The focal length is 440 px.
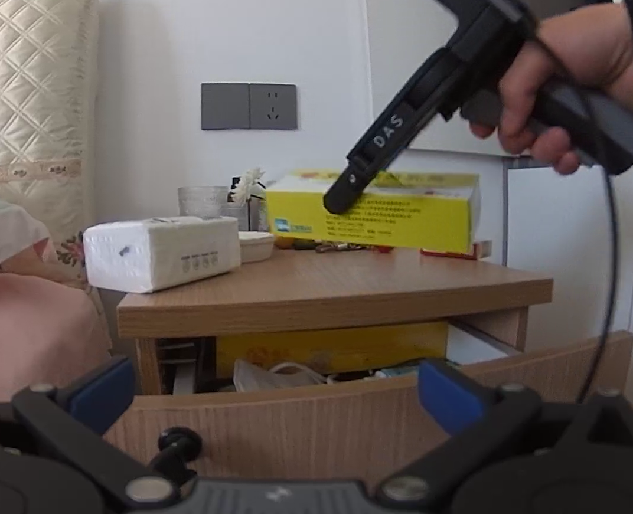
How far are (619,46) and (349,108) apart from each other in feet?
2.088

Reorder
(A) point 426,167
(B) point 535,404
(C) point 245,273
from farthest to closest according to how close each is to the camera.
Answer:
(A) point 426,167
(C) point 245,273
(B) point 535,404

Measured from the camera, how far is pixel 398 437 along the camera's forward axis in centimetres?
23.5

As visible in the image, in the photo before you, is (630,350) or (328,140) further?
(328,140)

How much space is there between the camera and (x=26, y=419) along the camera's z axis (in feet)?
0.232

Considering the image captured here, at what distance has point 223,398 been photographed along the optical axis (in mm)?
215

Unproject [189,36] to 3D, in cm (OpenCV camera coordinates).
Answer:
(-21.9, -39.5, 68.6)

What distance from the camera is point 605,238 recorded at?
62.8 cm

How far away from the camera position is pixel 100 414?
104mm

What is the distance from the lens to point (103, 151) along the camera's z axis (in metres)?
0.672

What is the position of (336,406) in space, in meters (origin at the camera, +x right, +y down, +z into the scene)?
(0.012, 0.079, 0.222)

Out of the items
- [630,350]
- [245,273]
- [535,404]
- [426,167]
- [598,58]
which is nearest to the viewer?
[535,404]

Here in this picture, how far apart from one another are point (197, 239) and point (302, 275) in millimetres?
106

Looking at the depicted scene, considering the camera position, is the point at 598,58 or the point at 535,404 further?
the point at 598,58

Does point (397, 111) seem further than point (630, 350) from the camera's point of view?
No

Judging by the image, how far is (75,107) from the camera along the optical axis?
0.559m

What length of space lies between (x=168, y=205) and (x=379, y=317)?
19.65 inches

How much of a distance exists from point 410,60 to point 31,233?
0.716 metres

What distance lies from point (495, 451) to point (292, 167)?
72.8 cm

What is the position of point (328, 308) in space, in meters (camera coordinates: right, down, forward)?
(0.009, 0.039, 0.332)

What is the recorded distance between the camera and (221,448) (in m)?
0.210

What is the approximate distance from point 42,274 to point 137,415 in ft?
1.514

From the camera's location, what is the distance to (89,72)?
0.580 meters
